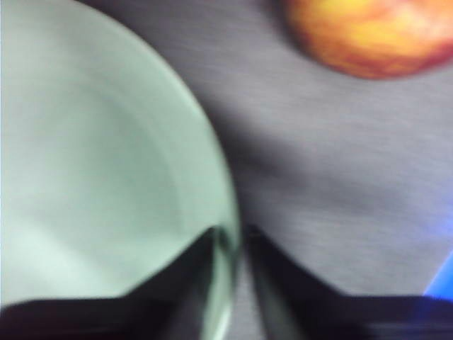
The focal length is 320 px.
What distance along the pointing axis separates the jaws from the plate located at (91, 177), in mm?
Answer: 25 millimeters
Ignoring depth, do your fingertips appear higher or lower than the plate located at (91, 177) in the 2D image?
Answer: lower
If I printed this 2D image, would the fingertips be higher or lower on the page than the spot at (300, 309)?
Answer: higher
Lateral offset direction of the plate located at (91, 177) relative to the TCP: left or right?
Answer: left
